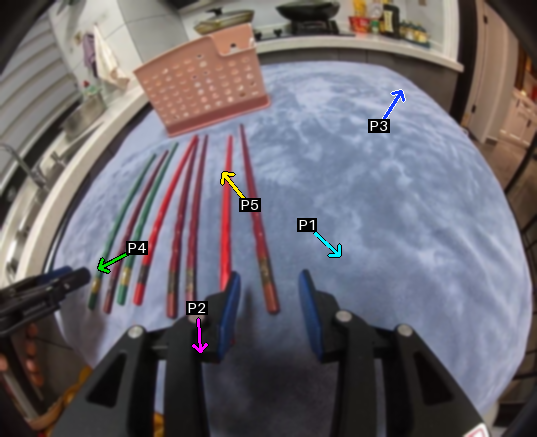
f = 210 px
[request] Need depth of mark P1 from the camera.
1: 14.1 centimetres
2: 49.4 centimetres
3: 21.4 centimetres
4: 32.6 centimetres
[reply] 1
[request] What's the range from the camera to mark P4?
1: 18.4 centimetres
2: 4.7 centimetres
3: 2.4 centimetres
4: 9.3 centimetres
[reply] 1
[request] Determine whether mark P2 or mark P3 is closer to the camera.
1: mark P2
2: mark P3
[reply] 1
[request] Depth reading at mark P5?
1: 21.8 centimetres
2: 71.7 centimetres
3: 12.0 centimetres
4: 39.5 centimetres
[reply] 1
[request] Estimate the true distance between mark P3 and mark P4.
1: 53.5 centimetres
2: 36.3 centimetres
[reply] 1
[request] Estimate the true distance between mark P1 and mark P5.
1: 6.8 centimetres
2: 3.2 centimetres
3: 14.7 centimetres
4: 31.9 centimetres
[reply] 3
